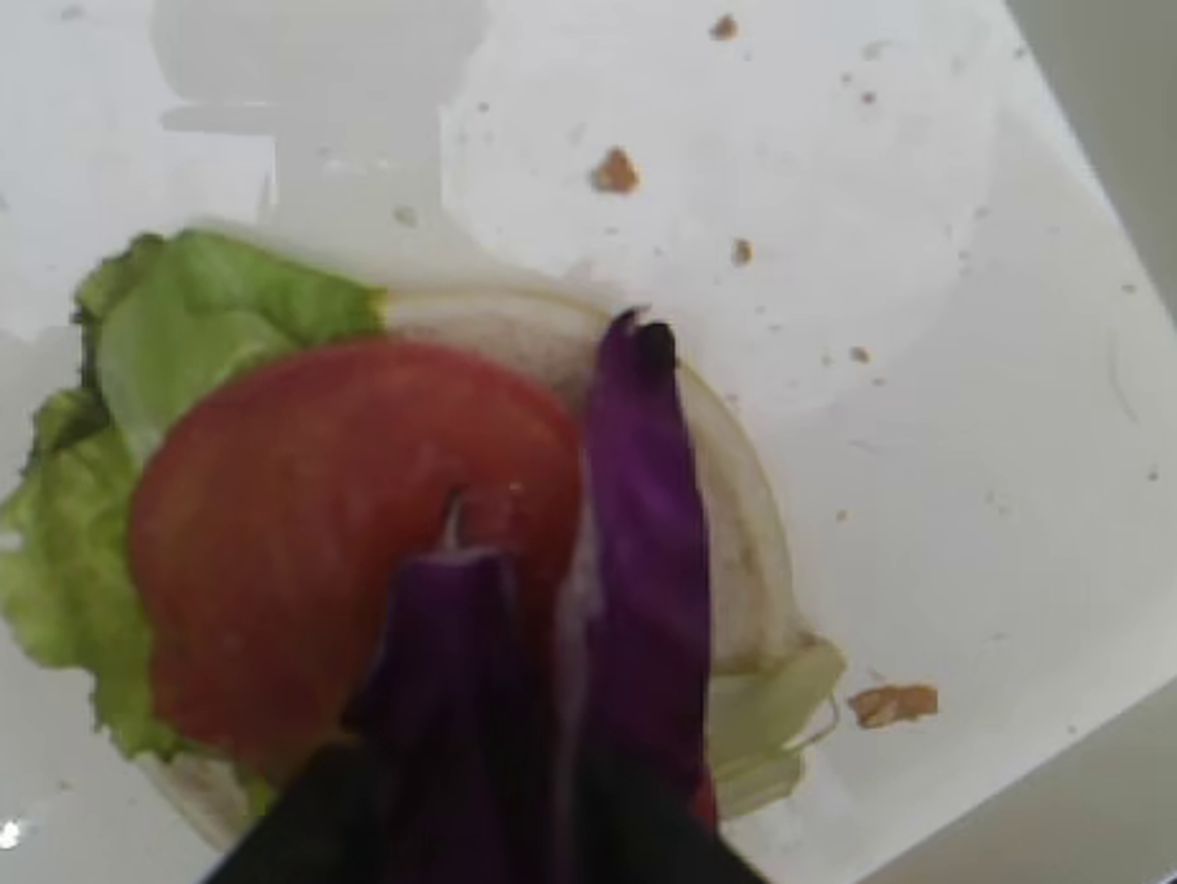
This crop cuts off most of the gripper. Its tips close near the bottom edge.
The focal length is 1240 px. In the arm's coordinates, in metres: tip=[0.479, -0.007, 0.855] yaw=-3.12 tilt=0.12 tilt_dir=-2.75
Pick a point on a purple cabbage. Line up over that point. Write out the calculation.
Purple cabbage: at (536, 740)
Going straight down, the gripper lands at: (472, 803)
Error right in the image: about 0.007 m
Error up in the image: about 0.005 m
Image right, in the arm's axes = (cos(yaw), sin(yaw)) = (cos(-3.12), sin(-3.12)) = (-1.000, -0.022)
Image up, in the arm's axes = (-sin(yaw), cos(yaw)) = (0.022, -1.000)
Move = error right * image right + error up * image up = 0.007 * (-1.000, -0.022) + 0.005 * (0.022, -1.000) = (-0.007, -0.005) m
Target = tip + move = (0.479, -0.007) + (-0.007, -0.005) = (0.472, -0.012) m
Length of the move = sqrt((-0.007)^2 + (-0.005)^2) = 0.009 m
Lined up before moving (within 0.02 m)? 0.009 < 0.02, so yes
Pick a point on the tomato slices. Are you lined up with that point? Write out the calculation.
Tomato slices: at (329, 546)
Going straight down, the gripper lands at: (472, 803)
Error right in the image: about -0.014 m
Error up in the image: about 0.022 m
Image right, in the arm's axes = (cos(yaw), sin(yaw)) = (cos(-3.12), sin(-3.12)) = (-1.000, -0.022)
Image up, in the arm's axes = (-sin(yaw), cos(yaw)) = (0.022, -1.000)
Move = error right * image right + error up * image up = -0.014 * (-1.000, -0.022) + 0.022 * (0.022, -1.000) = (0.014, -0.022) m
Target = tip + move = (0.479, -0.007) + (0.014, -0.022) = (0.493, -0.029) m
Length of the move = sqrt(0.014^2 + (-0.022)^2) = 0.026 m
Lined up (within 0.02 m)? 0.026 >= 0.02, so no
